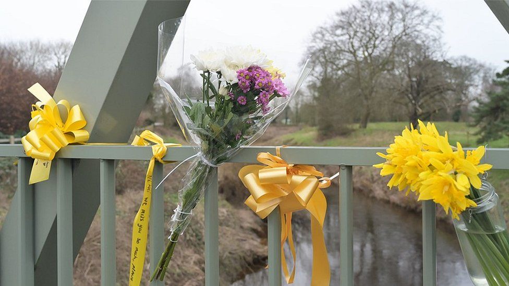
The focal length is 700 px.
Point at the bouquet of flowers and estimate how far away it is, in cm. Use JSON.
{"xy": [221, 118], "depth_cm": 130.4}
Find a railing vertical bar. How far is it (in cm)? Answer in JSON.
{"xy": [64, 221], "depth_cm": 156.1}
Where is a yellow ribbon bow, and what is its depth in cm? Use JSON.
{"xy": [50, 131], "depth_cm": 156.2}
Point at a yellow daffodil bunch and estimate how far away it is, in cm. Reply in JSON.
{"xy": [434, 167], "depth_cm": 113.4}
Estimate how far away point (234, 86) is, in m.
1.29
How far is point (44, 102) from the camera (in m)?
1.60
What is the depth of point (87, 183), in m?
1.67
